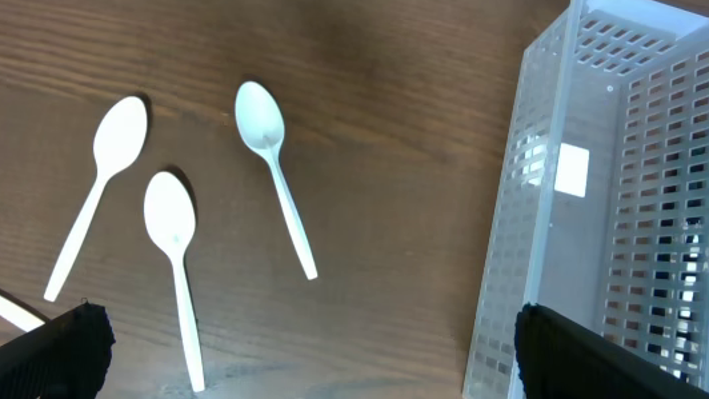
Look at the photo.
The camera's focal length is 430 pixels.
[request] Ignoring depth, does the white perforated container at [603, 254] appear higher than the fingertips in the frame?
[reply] Yes
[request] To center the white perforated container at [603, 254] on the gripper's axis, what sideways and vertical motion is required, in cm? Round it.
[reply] 26 centimetres to the right / 16 centimetres down
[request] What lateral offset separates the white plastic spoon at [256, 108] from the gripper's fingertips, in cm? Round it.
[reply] 4 centimetres to the left
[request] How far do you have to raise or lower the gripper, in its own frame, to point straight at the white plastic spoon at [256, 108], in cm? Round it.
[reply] 4 centimetres down
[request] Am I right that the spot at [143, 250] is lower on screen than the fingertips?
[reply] No
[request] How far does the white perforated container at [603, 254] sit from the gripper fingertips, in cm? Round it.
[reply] About 39 centimetres
